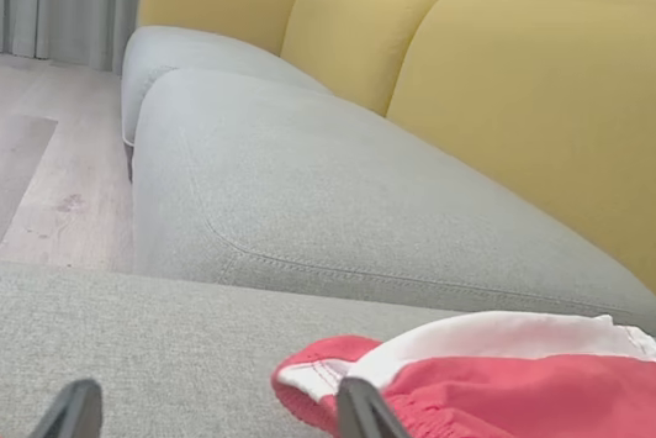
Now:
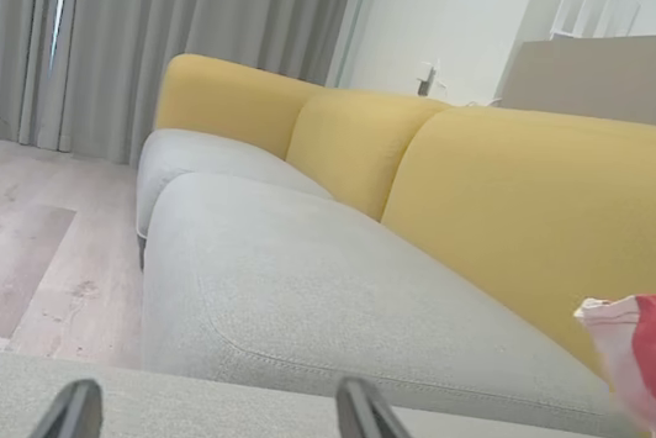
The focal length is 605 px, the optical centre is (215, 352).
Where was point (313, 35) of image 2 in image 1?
out of view
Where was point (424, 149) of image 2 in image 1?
[434, 35]
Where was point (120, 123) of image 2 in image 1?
[100, 25]
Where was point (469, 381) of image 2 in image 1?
[497, 280]
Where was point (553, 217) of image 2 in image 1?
[580, 101]
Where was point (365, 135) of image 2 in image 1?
[367, 23]
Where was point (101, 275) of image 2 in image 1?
[88, 188]
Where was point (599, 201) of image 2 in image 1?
[635, 80]
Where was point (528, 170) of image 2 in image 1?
[552, 50]
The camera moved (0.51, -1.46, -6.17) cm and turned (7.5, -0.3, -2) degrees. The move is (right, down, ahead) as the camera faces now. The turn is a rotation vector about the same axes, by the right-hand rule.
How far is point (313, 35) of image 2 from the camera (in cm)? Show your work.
In image 1: out of view, so can't triangulate
Depth by eye: about 331.0 cm
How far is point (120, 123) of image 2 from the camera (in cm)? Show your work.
In image 1: (100, 25)
Lens distortion: small
Corrected for the turn = (100, 25) rotated by (-7.5, 0.3, 2) degrees = (119, 118)
Parallax in y = 118 - 123 = -5 px, too small to triangulate
Depth by eye: about 337.9 cm
